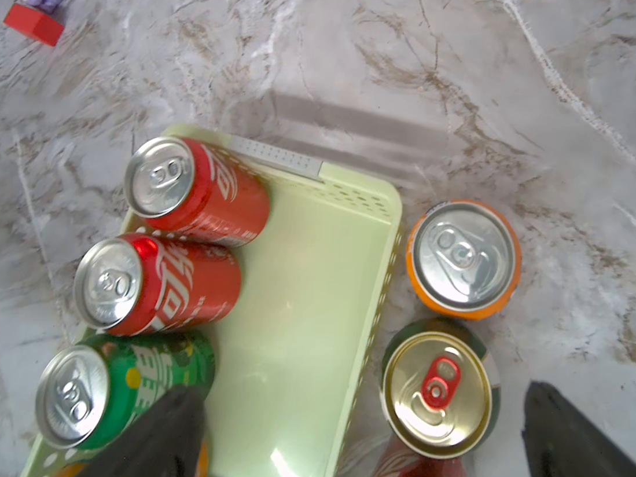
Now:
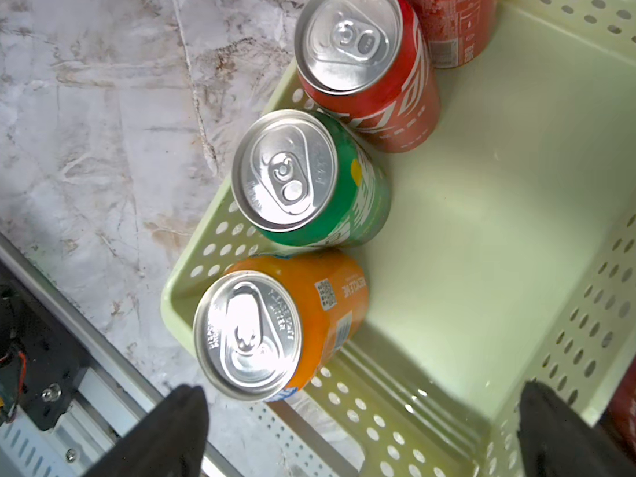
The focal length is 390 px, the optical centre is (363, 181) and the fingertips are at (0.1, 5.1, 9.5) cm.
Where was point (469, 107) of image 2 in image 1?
[262, 270]
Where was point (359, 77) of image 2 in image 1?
[120, 310]
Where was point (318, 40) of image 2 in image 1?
[91, 288]
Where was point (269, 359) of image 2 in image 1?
out of view
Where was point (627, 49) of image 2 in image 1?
[352, 207]
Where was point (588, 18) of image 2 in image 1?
[319, 194]
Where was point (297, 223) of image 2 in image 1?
[84, 435]
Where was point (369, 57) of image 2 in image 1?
[124, 295]
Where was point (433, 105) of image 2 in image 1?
[220, 286]
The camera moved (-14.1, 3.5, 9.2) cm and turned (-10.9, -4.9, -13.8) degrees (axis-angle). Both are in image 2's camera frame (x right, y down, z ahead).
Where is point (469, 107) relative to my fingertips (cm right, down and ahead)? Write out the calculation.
Match in image 1: (262, 270)
Lens distortion: small
With the camera's turn undone = (262, 270) rotated by (10.9, 4.9, 13.8) degrees = (289, 172)
Shift in x = 289 - 469 = -180 px
Pixels from centre = 289 - 363 = -74 px
Depth = (focal length * move right - pixels from centre * move ahead) / shift = (390 * (-14.1) - (-74) * 9.2) / (-180) = (-5499 - (-680.8)) / (-180) = -4818.2 / (-180) = 26.8 cm
Right of the camera: about 7.3 cm
Down from the camera: about -4.7 cm
Offset = (right, down, depth) - fingertips = (7.3, -4.7, 26.8) - (0.1, 5.1, 9.5) = (7.2, -9.8, 17.3) cm
Between the fingers? no
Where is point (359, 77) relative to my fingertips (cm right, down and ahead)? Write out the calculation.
Match in image 1: (120, 310)
Lens distortion: small
With the camera's turn undone = (120, 310) rotated by (10.9, 4.9, 13.8) degrees = (157, 176)
Shift in x = 157 - 359 = -202 px
Pixels from centre = 157 - 363 = -206 px
Depth = (focal length * move right - pixels from centre * move ahead) / shift = (390 * (-14.1) - (-206) * 9.2) / (-202) = (-5499 - (-1895.2)) / (-202) = -3603.8 / (-202) = 17.8 cm
Right of the camera: about -0.2 cm
Down from the camera: about -4.4 cm
Offset = (right, down, depth) - fingertips = (-0.2, -4.4, 17.8) - (0.1, 5.1, 9.5) = (-0.3, -9.5, 8.3) cm
Between the fingers? no
